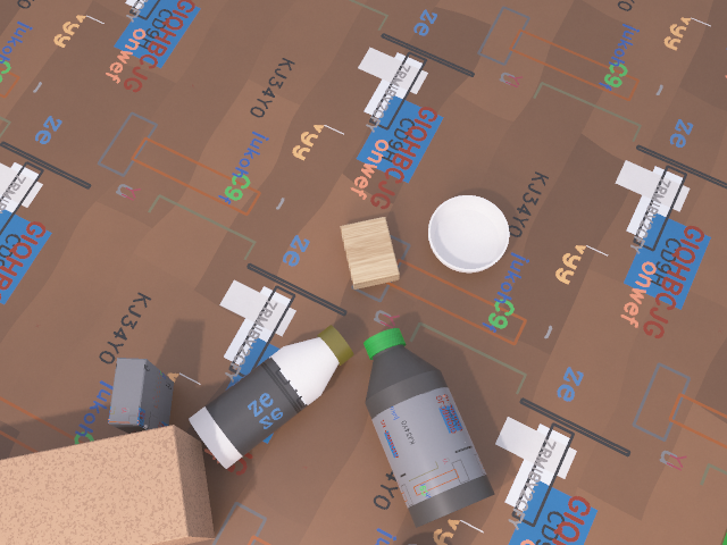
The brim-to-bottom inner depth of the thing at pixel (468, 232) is 16 millimeters.
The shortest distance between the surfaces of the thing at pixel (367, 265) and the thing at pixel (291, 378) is 41 millimeters.
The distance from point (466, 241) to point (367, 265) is 87 millimeters.
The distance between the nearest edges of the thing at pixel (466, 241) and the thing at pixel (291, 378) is 103 millimeters.
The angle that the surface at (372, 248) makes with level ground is 0°.
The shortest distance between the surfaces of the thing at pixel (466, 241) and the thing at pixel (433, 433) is 69 millimeters.
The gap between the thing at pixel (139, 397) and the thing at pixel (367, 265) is 162 millimeters.
